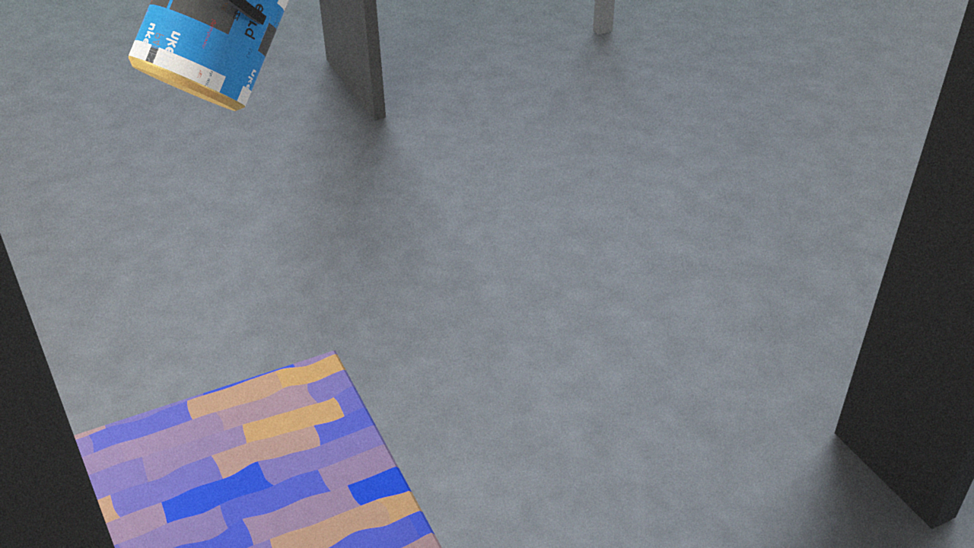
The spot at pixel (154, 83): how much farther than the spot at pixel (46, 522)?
around 2.60 m

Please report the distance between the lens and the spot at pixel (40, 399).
around 0.33 m

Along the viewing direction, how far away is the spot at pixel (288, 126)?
around 2.74 m

